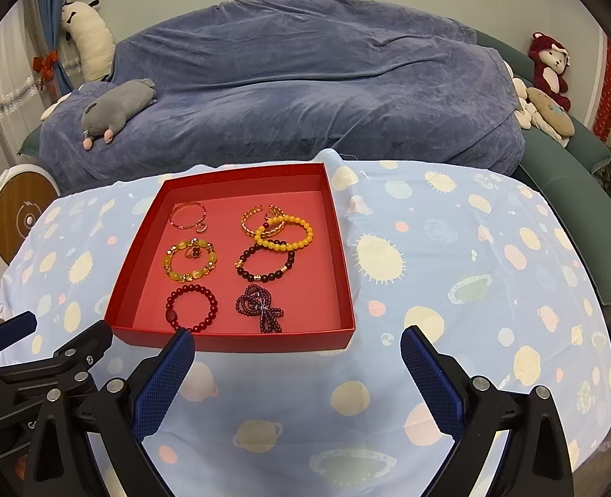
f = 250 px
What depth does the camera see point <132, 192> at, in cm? 41.2 centimeters.
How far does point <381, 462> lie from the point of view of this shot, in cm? 15.4 centimeters.
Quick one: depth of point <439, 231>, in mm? 325 millimeters.
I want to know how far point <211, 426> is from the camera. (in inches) 7.0 inches.
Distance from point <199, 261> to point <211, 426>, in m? 0.193 meters.
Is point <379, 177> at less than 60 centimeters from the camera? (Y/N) Y.
